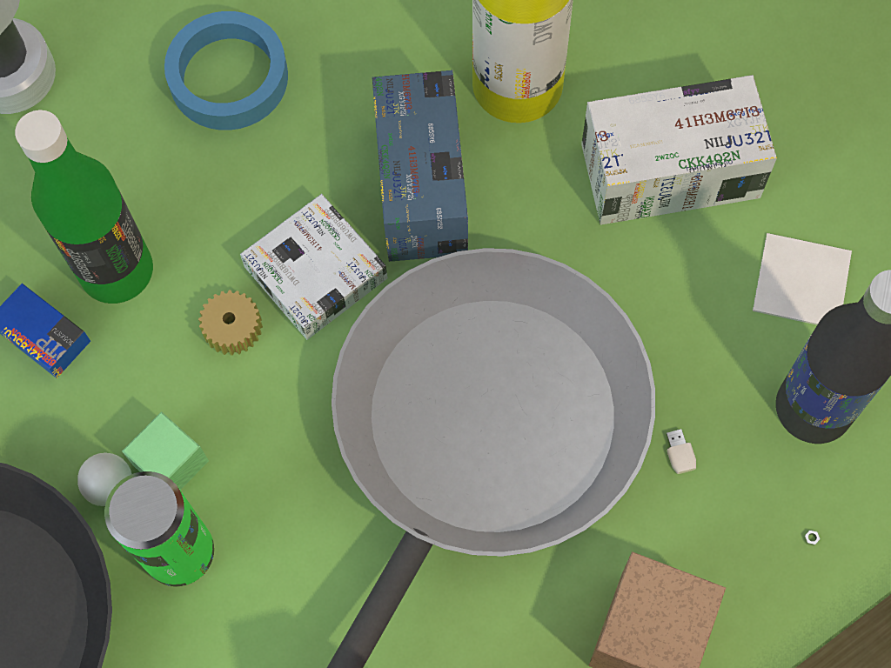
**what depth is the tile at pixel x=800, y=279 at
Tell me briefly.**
118.6 cm, roughly.

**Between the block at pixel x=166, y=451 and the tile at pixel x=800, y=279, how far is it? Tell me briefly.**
Somewhere around 50.9 cm.

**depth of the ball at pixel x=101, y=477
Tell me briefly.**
110.0 cm.

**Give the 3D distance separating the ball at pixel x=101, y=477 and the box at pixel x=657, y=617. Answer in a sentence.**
I get 41.4 cm.

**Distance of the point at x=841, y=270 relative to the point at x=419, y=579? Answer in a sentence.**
I'd say 41.3 cm.

